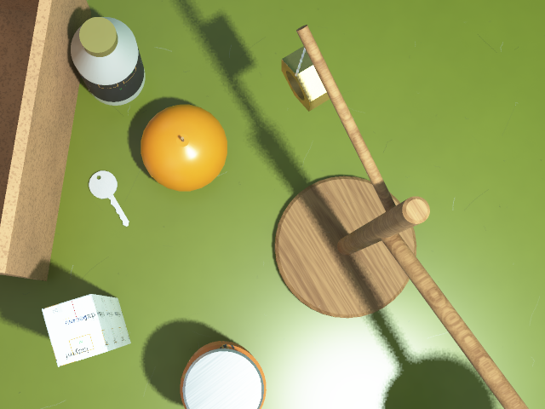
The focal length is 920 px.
Of the nut located at (304,80) and the surface at (283,273), the shallower in depth is the nut located at (304,80).
Of the surface at (396,407) and the box located at (85,327), the shallower in depth is the box located at (85,327).
Of the surface at (326,206) and the surface at (11,185), the shallower in depth is the surface at (11,185).
Measured from the camera, the surface at (306,9) is 89 cm away.
The depth at the surface at (536,233) is 88 cm.
